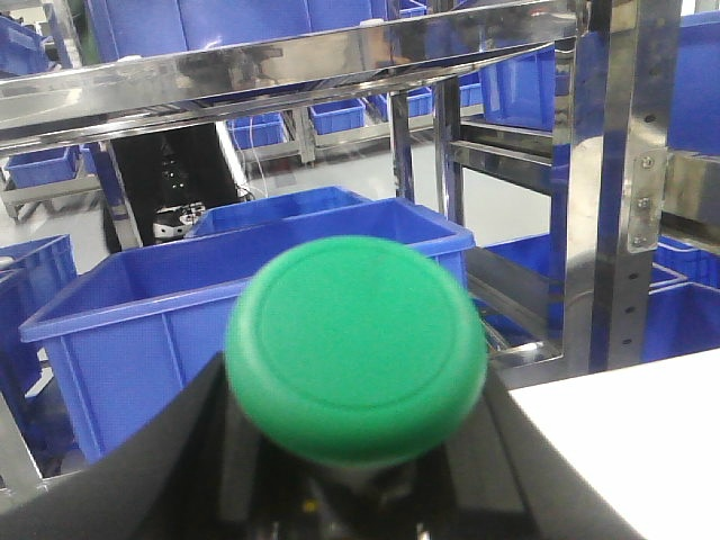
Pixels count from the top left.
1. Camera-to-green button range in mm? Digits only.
79
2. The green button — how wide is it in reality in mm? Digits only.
38
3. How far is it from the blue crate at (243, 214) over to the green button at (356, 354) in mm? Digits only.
1223
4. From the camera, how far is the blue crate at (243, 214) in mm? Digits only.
1276
